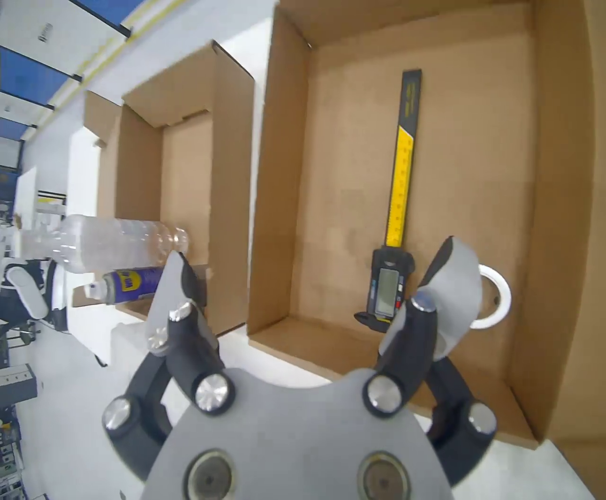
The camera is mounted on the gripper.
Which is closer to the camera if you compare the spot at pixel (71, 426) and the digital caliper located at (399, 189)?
It's the digital caliper located at (399, 189).
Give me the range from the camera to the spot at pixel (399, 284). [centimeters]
19.0 cm from the camera.
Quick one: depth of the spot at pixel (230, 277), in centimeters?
It's about 26.1 cm away.
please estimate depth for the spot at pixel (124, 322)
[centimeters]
45.0 cm or so.
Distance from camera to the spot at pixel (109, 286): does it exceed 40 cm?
no
